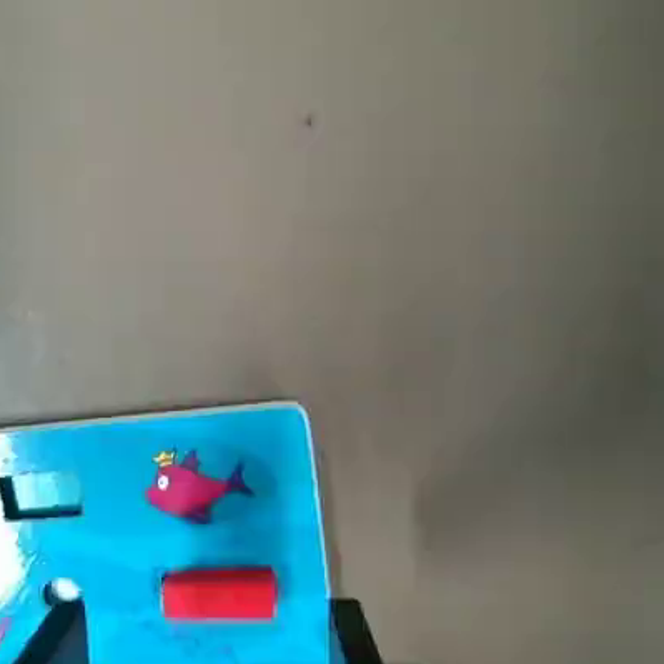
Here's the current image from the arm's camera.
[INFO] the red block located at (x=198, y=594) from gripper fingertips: 1in.
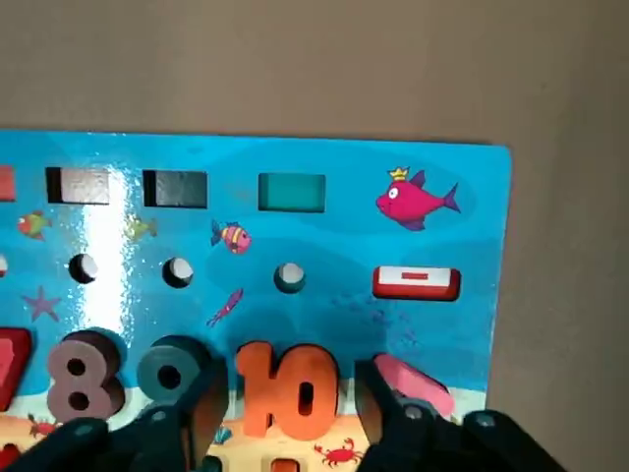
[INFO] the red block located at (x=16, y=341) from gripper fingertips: 4in.
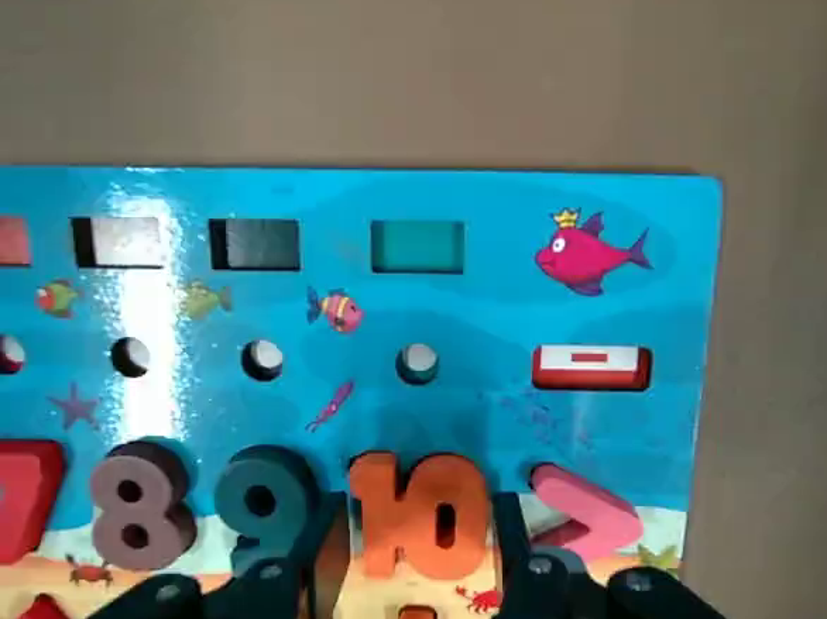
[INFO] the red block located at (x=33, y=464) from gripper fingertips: 5in.
